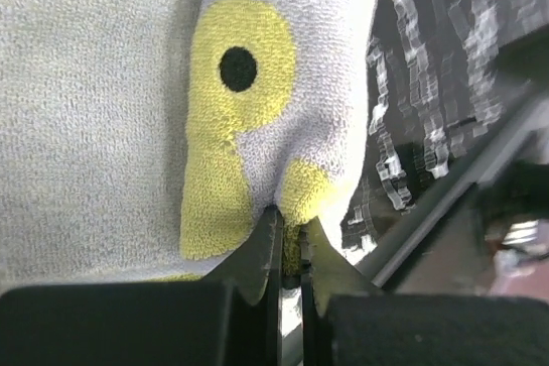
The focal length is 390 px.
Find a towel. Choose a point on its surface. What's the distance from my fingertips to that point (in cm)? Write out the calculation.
Where the fingertips would meet: pixel (293, 223), depth ≈ 14.9 cm
Towel: pixel (278, 102), depth ≈ 12.9 cm
Forward = object depth − fingertip depth = 12.9 − 14.9 = -2.0 cm
Right of the fingertips ≈ -0.5 cm
Down from the fingertips ≈ -4.2 cm
Straight-line distance = √(forward² + right² + down²) = √((-2.0)² + (-0.5)² + (-4.2)²) = 4.7 cm
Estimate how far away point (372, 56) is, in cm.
24.6
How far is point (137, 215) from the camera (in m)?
0.148
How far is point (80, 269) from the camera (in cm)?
13.5
